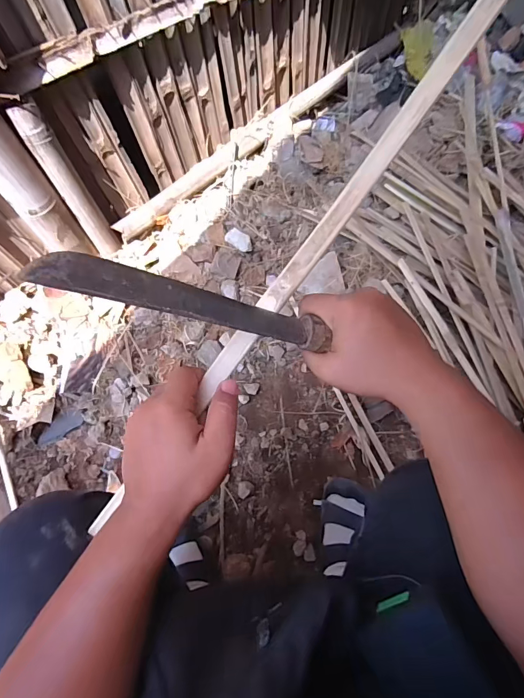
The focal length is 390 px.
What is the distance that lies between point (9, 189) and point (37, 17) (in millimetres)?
247

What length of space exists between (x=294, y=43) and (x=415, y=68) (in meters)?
0.380

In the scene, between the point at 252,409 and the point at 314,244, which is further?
the point at 252,409

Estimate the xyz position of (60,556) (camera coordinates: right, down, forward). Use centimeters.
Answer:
(-18.0, 18.4, 34.2)

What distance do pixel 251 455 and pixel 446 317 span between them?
0.476 meters

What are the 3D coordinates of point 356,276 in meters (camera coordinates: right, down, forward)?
(0.204, -0.158, 0.855)

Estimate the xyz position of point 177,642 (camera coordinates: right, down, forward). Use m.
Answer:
(-0.065, 0.222, 0.293)

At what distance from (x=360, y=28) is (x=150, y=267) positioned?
33.10 inches

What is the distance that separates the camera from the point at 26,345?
0.786m

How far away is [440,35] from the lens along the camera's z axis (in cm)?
109.4

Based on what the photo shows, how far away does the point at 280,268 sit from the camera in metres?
0.891

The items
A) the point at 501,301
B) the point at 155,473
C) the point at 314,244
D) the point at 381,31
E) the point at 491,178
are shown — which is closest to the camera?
the point at 155,473

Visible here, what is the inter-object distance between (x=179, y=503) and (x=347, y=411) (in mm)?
535

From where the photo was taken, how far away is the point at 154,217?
2.737 feet

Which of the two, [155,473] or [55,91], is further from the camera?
[55,91]

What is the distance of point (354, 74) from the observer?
39.86 inches

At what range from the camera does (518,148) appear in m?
0.920

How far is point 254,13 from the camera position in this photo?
0.767m

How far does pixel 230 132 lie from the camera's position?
915mm

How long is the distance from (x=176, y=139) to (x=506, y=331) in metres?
0.775

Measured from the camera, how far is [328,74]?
1026mm

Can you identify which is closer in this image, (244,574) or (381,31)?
(244,574)

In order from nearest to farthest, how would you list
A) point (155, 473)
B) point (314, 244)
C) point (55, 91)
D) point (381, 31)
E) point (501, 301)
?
point (155, 473) → point (314, 244) → point (55, 91) → point (501, 301) → point (381, 31)
